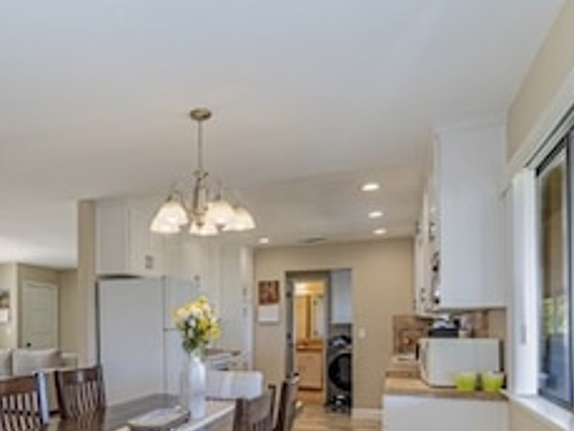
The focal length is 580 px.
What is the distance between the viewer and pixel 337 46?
2746mm

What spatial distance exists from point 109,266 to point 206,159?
4.86 ft

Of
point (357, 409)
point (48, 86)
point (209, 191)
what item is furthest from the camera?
point (357, 409)

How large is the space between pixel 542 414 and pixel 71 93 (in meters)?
2.49

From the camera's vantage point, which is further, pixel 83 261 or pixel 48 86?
pixel 83 261

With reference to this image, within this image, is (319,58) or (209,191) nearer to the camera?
(319,58)

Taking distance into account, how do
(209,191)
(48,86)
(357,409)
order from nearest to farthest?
(48,86) → (209,191) → (357,409)

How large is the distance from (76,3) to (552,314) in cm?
243

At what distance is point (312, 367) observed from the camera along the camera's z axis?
9080 millimetres

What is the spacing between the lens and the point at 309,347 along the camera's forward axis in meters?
9.13

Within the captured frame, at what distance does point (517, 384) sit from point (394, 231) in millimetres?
4798

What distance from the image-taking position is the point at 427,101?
3.51 m

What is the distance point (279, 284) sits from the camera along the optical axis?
8.71m

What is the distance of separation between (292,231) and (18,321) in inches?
209

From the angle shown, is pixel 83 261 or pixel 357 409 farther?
pixel 357 409

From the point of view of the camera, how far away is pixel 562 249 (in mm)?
2952

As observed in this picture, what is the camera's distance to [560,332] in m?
2.95

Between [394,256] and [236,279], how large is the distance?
2009 mm

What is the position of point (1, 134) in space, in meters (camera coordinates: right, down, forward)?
(-1.68, -0.50, 3.25)

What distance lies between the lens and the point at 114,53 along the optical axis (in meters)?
2.51

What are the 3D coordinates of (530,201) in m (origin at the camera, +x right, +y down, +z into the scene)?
(1.07, -0.01, 3.37)

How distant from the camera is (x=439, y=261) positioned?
388 centimetres

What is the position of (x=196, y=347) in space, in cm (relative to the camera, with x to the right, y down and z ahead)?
(-46, 67, 290)
